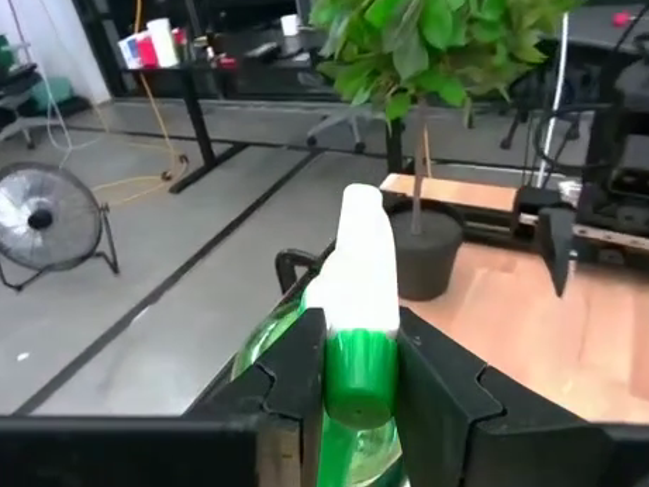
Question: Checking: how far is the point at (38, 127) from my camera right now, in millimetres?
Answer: Approx. 4065 mm.

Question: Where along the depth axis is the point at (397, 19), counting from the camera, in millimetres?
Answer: Approx. 354 mm.

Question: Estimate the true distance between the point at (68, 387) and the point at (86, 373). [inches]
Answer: Approx. 3.0 in.

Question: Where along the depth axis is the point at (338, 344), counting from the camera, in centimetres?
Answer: Approx. 9.2 cm.

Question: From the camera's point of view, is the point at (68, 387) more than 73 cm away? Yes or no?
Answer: Yes.

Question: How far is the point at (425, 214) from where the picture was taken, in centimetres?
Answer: Approx. 61.7 cm.

